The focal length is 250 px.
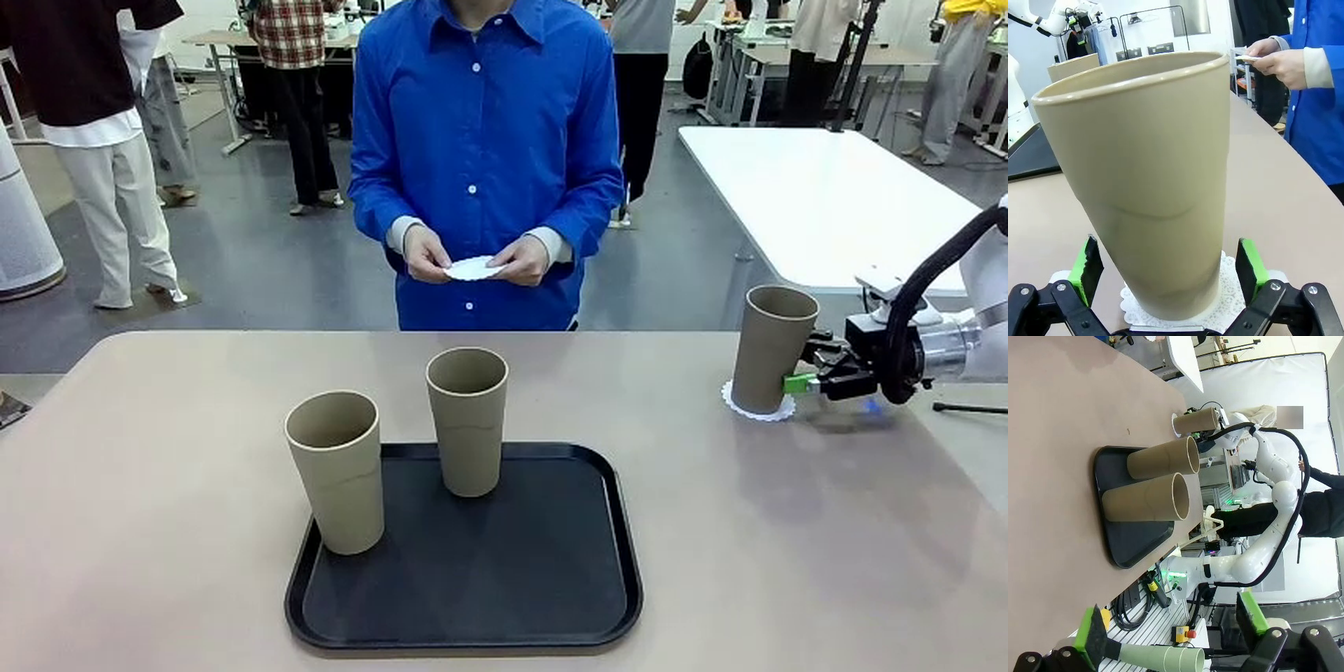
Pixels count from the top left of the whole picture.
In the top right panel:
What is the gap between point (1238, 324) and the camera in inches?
2.76

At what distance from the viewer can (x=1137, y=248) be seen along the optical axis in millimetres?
100

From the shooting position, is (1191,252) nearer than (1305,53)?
Yes

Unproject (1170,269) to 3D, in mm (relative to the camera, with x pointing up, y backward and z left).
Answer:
(-47, -112, 2)

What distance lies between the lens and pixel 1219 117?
8.4 cm

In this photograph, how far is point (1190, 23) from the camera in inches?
144.46

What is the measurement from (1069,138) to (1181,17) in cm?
427.6

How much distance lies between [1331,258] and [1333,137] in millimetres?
347

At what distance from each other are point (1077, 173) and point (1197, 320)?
0.131 m

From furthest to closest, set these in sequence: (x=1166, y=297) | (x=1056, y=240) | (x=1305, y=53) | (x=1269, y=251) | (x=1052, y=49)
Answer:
(x=1052, y=49)
(x=1305, y=53)
(x=1056, y=240)
(x=1269, y=251)
(x=1166, y=297)

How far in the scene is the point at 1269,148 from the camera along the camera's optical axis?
34.1 centimetres

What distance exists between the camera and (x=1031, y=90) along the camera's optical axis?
376.8cm

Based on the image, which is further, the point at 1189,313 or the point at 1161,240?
the point at 1189,313

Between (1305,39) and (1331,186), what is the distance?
1.040 feet

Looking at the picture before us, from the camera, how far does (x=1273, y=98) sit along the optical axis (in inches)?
87.22

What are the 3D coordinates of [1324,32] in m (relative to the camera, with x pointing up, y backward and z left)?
(0.257, -0.375, -0.283)

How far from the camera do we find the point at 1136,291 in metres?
0.136
